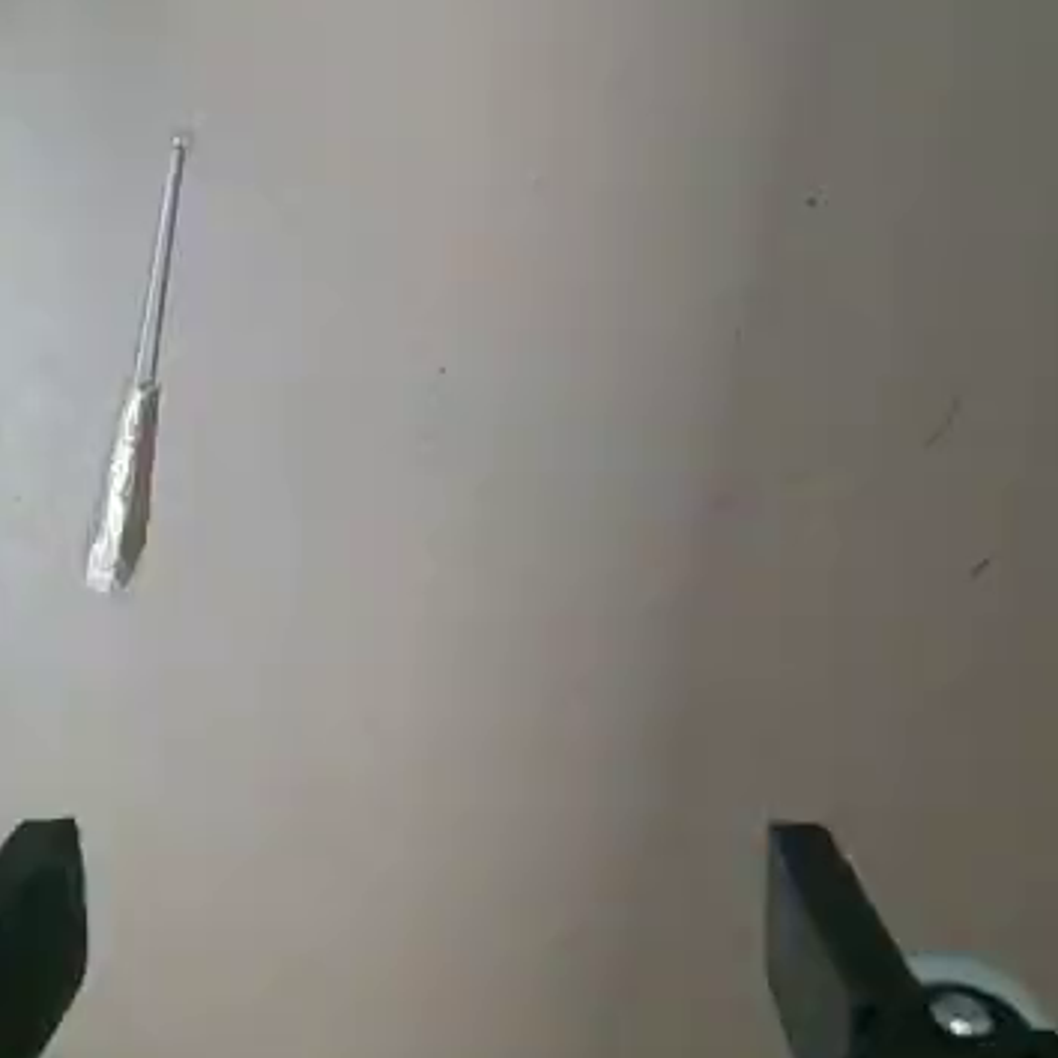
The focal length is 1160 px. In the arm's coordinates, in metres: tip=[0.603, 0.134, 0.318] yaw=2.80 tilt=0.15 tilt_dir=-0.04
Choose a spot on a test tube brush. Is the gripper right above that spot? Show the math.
Test tube brush: at (130, 416)
Spot straight below the gripper: (589, 441)
Gap right in the image ~ -0.193 m
Gap up in the image ~ 0.008 m
Image right, in the arm's axes = (cos(yaw), sin(yaw)) = (cos(2.80), sin(2.80)) = (-0.942, 0.335)
Image up, in the arm's axes = (-sin(yaw), cos(yaw)) = (-0.335, -0.942)
Move = gap right * image right + gap up * image up = -0.193 * (-0.942, 0.335) + 0.008 * (-0.335, -0.942) = (0.179, -0.072) m
New position = tip + move = (0.603, 0.134) + (0.179, -0.072) = (0.782, 0.062) m
Distance to move = sqrt(0.179**2 + (-0.072)**2) = 0.193 m
Lined up (within 0.02 m)? 0.193 >= 0.02, so no
